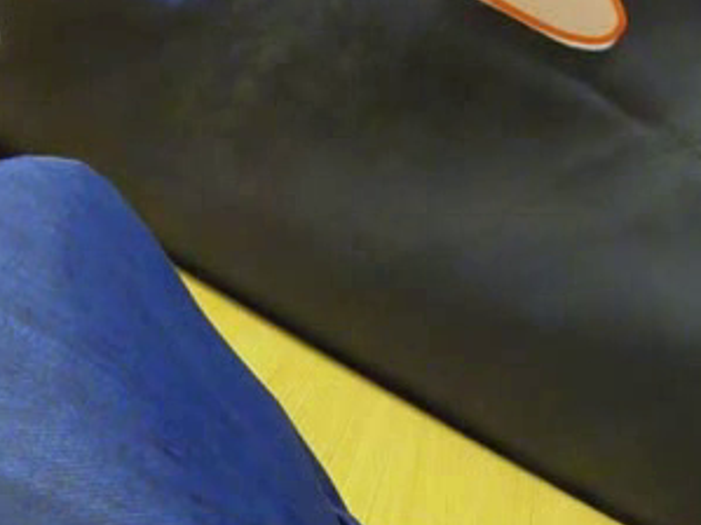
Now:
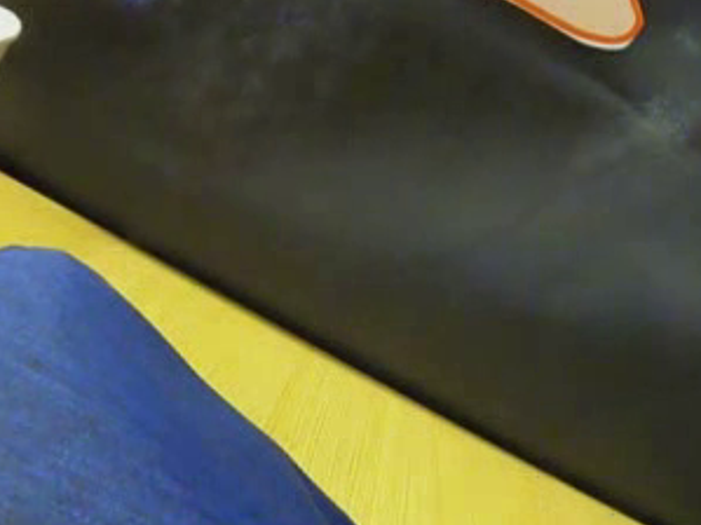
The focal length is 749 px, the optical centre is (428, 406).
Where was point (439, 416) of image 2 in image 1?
[427, 416]
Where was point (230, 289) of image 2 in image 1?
[224, 285]
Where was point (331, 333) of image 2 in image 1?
[321, 332]
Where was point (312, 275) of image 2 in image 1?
[302, 275]
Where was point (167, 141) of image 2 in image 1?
[164, 144]
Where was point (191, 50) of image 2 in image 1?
[185, 57]
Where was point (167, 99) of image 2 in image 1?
[164, 104]
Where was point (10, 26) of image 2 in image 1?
out of view
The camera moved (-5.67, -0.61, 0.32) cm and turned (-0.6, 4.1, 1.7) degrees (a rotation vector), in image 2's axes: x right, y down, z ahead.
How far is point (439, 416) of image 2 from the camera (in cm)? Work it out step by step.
In image 1: (427, 416)
Lens distortion: small
Without the rotation = (427, 416) rotated by (0.6, -4.1, -1.7) degrees = (373, 409)
Disparity in x = 373 - 439 = -66 px
Pixels from centre = 373 - 428 = -55 px
Depth = (focal length * move right - pixels from centre * move ahead) / disparity = (749 * (-5.67) - (-55) * 0.32) / (-66) = (-4246.83 - (-17.6)) / (-66) = -4229.23 / (-66) = 64.1 cm
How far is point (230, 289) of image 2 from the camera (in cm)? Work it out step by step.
In image 1: (224, 285)
Lens distortion: too large to triangulate
Depth by eye: about 59.0 cm
